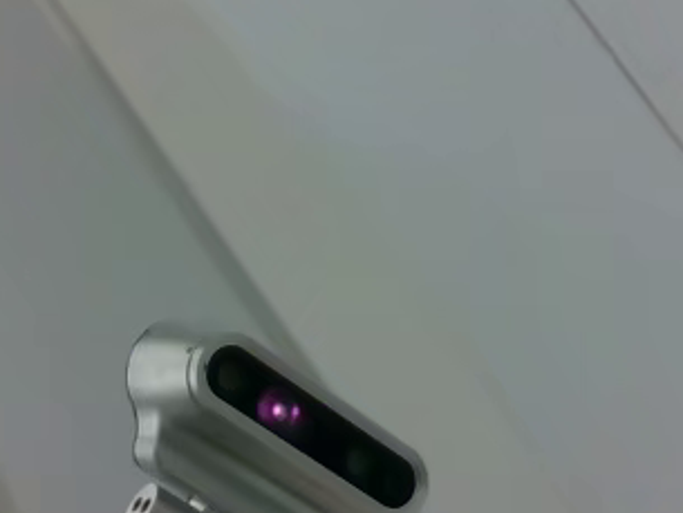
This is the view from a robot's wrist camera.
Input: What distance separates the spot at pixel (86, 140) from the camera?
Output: 147.4 cm
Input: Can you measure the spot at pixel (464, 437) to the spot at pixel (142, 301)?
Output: 47.9 cm
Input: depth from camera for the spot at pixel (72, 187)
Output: 146.4 cm
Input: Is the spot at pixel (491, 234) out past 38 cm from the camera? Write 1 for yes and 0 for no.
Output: 1
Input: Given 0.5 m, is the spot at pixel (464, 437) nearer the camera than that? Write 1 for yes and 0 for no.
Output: 0
